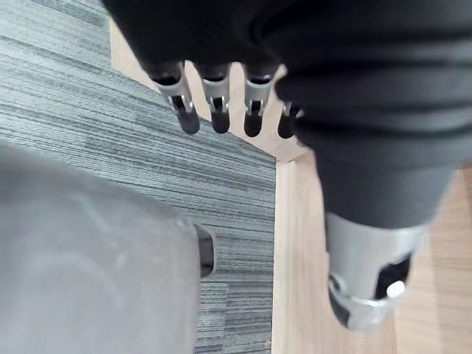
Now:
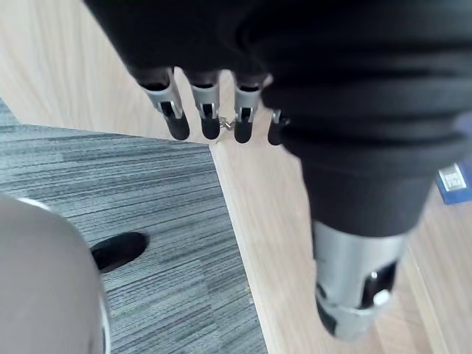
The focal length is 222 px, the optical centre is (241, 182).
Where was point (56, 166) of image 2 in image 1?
[125, 124]
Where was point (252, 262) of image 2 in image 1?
[286, 313]
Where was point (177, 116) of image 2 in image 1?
on the gripper
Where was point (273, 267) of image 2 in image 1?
[309, 329]
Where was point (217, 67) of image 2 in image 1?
on the gripper
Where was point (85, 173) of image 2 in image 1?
[150, 143]
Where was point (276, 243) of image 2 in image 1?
[319, 300]
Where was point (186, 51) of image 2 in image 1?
on the gripper
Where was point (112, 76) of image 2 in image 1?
hidden
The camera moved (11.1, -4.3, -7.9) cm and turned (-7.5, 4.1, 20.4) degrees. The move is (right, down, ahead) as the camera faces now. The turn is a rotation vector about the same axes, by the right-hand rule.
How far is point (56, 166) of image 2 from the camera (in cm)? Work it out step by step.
Match in image 1: (125, 124)
Lens distortion: small
With the camera's turn undone = (125, 124) rotated by (7.5, -4.1, -20.4) degrees = (81, 140)
Disparity in y = 140 - 166 = -26 px
Pixels from centre = 140 - 182 = -42 px
Depth = (focal length × move down - pixels from centre × move ahead) / disparity = (222 × (-4.3) - (-42) × (-7.9)) / (-26) = (-954.6 - 331.8) / (-26) = -1286.4 / (-26) = 49.5 cm
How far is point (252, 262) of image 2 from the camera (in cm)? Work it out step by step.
Match in image 1: (286, 313)
Lens distortion: small
With the camera's turn undone = (286, 313) rotated by (7.5, -4.1, -20.4) degrees = (302, 256)
Disparity in x = 302 - 252 = 50 px
Pixels from centre = 302 - 241 = 61 px
Depth = (focal length × move right - pixels from centre × move ahead) / disparity = (222 × 11.1 - 61 × (-7.9)) / 50 = (2464.2 - (-481.9)) / 50 = 2946.1 / 50 = 58.9 cm
